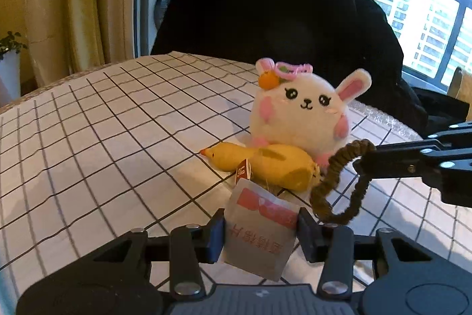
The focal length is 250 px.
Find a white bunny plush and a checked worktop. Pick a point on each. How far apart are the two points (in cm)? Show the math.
White bunny plush: at (303, 112), depth ≈ 23.3 cm
Checked worktop: at (96, 139), depth ≈ 25.6 cm
Offset in the image plane ≈ 23.9 cm
Depth offset = 25.6 - 23.3 = 2.3 cm
Straight-line distance = √(offset in the image plane² + depth offset²) = √(23.9² + 2.3²) = 24.0 cm
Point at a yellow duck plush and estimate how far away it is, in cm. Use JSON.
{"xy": [264, 164], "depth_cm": 22.3}
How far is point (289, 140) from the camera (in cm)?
24.2
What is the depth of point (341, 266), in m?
0.070
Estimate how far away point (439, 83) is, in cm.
193.6
